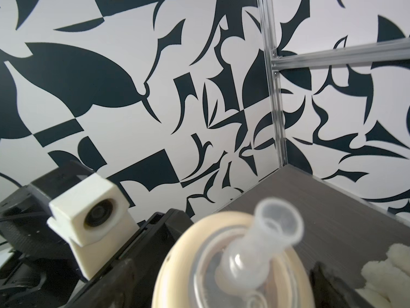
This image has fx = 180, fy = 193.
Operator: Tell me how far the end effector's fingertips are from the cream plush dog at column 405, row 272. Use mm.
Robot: 400 millimeters
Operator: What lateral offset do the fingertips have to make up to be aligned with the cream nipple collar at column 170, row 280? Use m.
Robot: Left 0.019 meters
